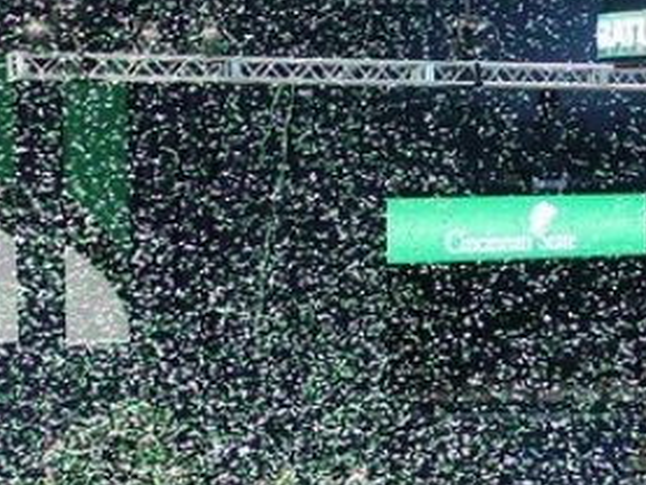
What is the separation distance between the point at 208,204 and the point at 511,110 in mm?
5289

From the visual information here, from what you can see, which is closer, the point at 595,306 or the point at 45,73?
the point at 45,73

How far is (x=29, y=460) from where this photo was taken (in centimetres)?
2656

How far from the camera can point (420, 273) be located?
96.9 feet

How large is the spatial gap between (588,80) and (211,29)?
5.64 metres

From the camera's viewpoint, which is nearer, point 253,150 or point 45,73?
point 45,73

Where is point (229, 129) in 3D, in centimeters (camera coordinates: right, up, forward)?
(-117, 143, 2807)

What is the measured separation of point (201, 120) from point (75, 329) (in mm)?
3149

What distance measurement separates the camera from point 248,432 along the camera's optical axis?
2745cm

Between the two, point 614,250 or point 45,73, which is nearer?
point 45,73

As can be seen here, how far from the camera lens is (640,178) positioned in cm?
3112

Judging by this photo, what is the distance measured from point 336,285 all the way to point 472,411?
8.07 ft

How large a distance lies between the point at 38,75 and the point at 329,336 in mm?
7306

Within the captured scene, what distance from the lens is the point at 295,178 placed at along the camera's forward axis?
28.5m

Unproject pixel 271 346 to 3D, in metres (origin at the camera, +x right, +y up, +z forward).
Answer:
(-0.65, -1.32, 28.10)

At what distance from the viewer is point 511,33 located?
31161mm

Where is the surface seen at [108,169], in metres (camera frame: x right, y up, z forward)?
(-2.60, 0.89, 27.12)

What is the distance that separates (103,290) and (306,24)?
172 inches

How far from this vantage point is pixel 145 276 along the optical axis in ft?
89.8

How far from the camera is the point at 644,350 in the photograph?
99.4 ft

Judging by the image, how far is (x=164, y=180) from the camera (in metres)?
27.6
